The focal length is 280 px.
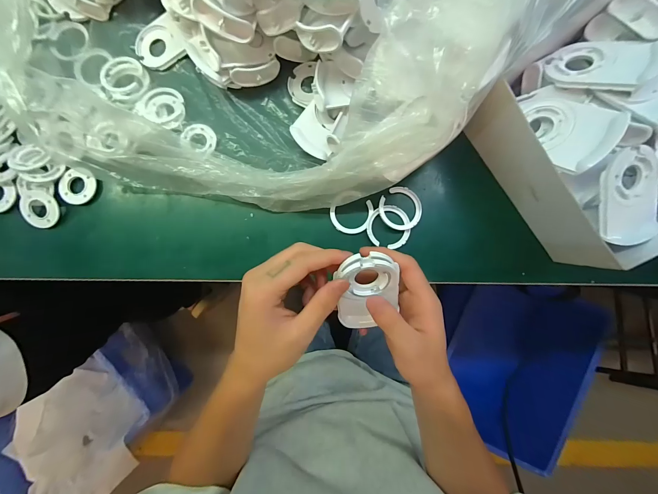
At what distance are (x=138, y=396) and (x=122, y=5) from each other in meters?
1.04

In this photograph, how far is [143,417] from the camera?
2.901ft

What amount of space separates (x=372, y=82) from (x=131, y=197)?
30.5 centimetres

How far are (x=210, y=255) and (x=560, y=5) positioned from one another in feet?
1.37

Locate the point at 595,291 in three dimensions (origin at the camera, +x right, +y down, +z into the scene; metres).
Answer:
(1.034, 0.174, 1.073)

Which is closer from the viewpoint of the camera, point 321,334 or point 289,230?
point 289,230

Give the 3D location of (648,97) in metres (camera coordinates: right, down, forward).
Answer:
(0.280, -0.131, 0.243)

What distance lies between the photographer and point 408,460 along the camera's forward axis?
33.0cm

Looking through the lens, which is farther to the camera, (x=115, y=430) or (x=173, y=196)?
(x=115, y=430)

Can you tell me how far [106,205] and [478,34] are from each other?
42.2cm

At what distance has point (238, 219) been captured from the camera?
0.33 metres

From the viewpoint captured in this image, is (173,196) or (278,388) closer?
(173,196)

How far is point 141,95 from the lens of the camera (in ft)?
1.10

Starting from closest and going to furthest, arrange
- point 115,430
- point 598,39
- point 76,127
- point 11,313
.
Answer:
point 598,39 → point 76,127 → point 11,313 → point 115,430

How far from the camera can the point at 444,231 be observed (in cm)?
34.3

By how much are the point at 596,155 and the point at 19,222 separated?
611 millimetres

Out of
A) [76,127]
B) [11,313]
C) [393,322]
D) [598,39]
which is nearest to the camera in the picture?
[393,322]

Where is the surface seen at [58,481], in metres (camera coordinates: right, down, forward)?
(-0.863, 0.749, 0.884)

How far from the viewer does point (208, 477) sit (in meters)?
0.28

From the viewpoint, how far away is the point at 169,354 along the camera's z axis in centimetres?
101.9

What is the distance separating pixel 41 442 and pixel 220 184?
3.681 feet

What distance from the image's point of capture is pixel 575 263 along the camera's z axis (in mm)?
286

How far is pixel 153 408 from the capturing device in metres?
0.93
